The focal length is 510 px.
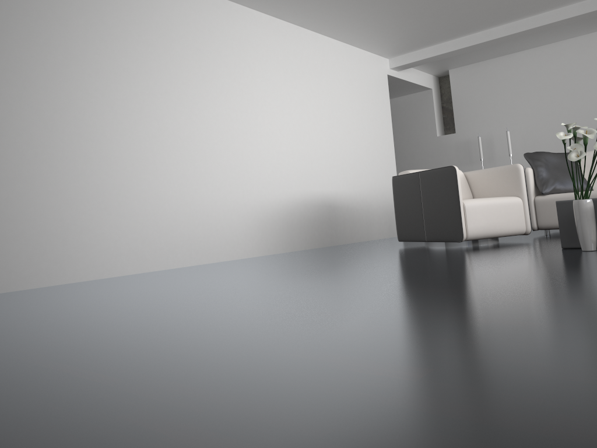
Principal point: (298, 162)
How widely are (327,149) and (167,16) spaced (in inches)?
93.6

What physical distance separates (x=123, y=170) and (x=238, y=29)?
194 cm

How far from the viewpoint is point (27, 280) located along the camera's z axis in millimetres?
3312

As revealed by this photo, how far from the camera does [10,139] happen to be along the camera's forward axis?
3344 mm

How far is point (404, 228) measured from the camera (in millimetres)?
4688

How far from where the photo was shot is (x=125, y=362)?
1249 mm

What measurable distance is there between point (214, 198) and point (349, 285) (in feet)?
8.02

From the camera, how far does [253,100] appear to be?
202 inches

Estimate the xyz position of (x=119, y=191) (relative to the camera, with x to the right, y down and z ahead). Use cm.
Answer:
(-135, 22, 389)

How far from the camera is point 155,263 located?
13.2ft

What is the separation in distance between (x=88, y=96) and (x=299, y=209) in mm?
2479

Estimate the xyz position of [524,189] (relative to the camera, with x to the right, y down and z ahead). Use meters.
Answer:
(1.92, 0.23, 4.36)

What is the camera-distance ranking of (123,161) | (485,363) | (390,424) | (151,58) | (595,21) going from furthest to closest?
(595,21) → (151,58) → (123,161) → (485,363) → (390,424)

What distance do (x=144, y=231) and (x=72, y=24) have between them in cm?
164

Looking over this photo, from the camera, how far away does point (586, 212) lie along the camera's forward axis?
3094 millimetres

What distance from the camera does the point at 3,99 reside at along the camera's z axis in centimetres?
334

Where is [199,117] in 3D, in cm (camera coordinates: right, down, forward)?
(-88, -40, 456)

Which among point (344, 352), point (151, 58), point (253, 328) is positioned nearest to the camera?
point (344, 352)

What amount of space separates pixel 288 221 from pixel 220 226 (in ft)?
3.02

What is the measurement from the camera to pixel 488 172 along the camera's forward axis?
4.68 m

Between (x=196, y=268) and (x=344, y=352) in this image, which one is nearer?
(x=344, y=352)

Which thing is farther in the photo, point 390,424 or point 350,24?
point 350,24

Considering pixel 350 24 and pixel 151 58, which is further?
pixel 350 24
